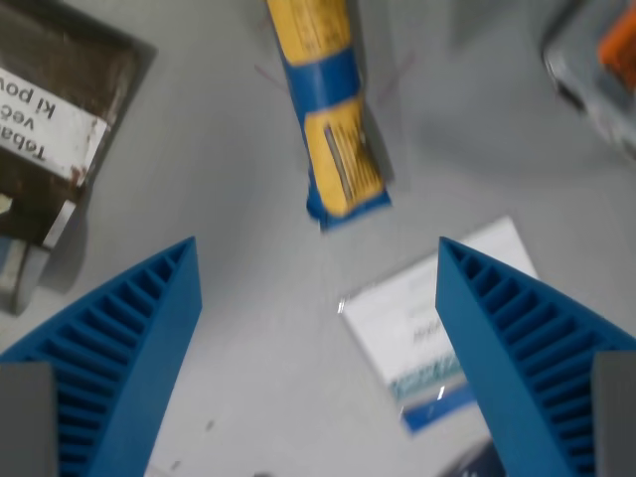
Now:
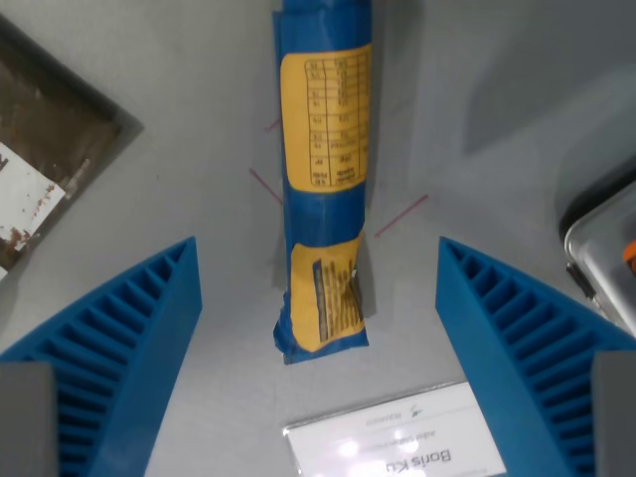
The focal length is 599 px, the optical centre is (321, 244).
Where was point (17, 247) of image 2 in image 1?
[78, 183]
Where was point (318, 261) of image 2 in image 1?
[327, 126]
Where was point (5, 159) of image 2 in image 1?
[52, 105]
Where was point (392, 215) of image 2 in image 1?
[387, 80]
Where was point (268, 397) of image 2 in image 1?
[318, 277]
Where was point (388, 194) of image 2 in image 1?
[379, 61]
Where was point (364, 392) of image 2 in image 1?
[401, 254]
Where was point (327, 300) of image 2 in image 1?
[344, 162]
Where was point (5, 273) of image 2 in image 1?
[74, 207]
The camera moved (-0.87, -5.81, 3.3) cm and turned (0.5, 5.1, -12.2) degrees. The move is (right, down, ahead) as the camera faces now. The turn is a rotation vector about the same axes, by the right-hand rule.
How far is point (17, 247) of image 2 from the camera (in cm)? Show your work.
Same point in image 1: (78, 183)
Lens distortion: small
Corrected for the turn = (78, 183) rotated by (-0.5, -5.1, 12.2) degrees = (33, 128)
Shift in y = 128 - 247 = -119 px
Pixels from centre = 128 - 244 = -116 px
Depth = (focal length · move down - pixels from centre · move ahead) / shift = (599 · (-5.81) - (-116) · 3.3) / (-119) = (-3480.19 - (-382.8)) / (-119) = -3097.39 / (-119) = 26.0 cm
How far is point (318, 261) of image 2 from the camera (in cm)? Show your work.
Same point in image 1: (327, 126)
Lens distortion: small
Corrected for the turn = (327, 126) rotated by (-0.5, -5.1, 12.2) degrees = (298, 130)
Shift in y = 130 - 261 = -131 px
Pixels from centre = 130 - 244 = -114 px
Depth = (focal length · move down - pixels from centre · move ahead) / shift = (599 · (-5.81) - (-114) · 3.3) / (-131) = (-3480.19 - (-376.2)) / (-131) = -3103.99 / (-131) = 23.7 cm
